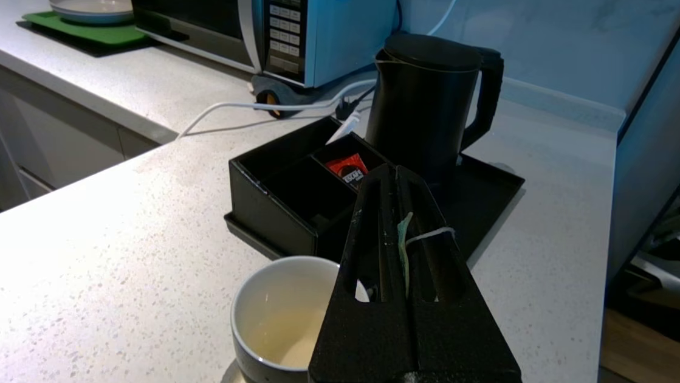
Query: Tell me the distance between the camera and the cup located at (273, 317). Answer in a sentence.
Result: The cup located at (273, 317) has a depth from the camera of 29.6 cm.
Query: Okay, the spot at pixel (643, 234) versus the spot at pixel (96, 181): which one's closer to the camera? Answer in a sentence.
Result: Looking at the spot at pixel (643, 234) and the spot at pixel (96, 181), the camera sits closer to the spot at pixel (96, 181).
Query: Which is at a greater distance from the camera, the spot at pixel (381, 74) or the spot at pixel (135, 126)? Answer in a sentence.
Result: Of the two, the spot at pixel (381, 74) and the spot at pixel (135, 126), the farther is the spot at pixel (135, 126).
Query: Estimate the distance that separates the spot at pixel (135, 126) and the cup located at (273, 317). Answer in a sentence.
Result: Measured point to point, the spot at pixel (135, 126) and the cup located at (273, 317) are 53.6 cm apart.
